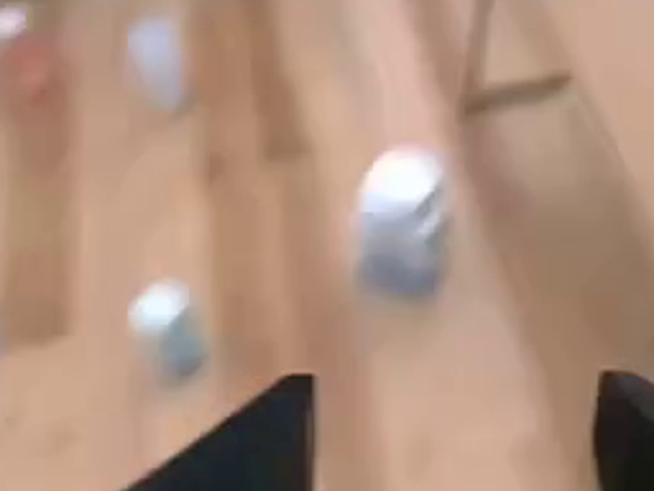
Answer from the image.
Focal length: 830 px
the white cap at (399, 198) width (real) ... 0.045m
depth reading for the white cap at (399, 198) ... 0.447m
